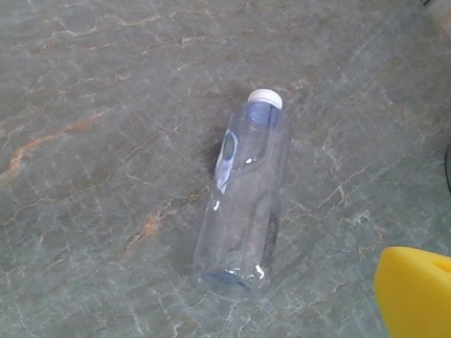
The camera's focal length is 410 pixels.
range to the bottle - 0.268 meters
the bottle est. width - 0.052 meters
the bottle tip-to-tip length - 0.177 meters
